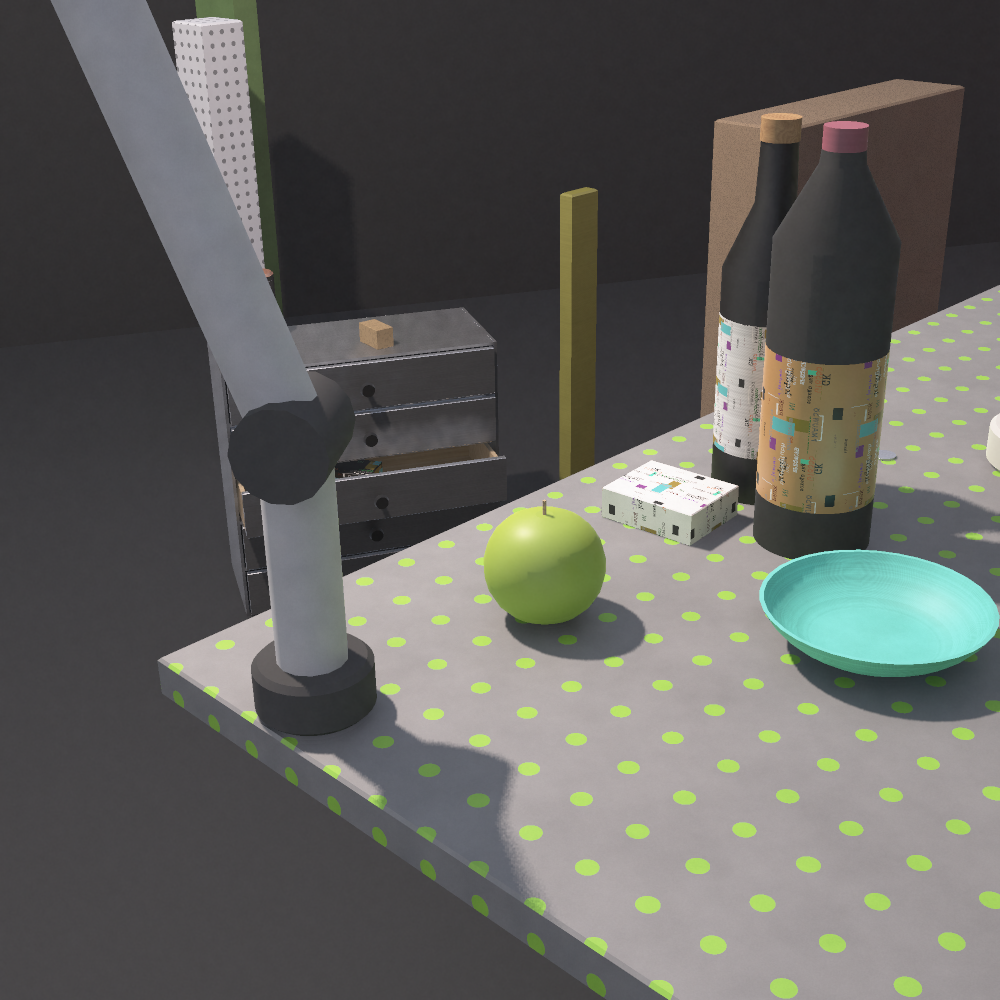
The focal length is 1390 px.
- Width across the box, please. In centimeters, please. Answer in JSON.
- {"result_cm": 9.8}
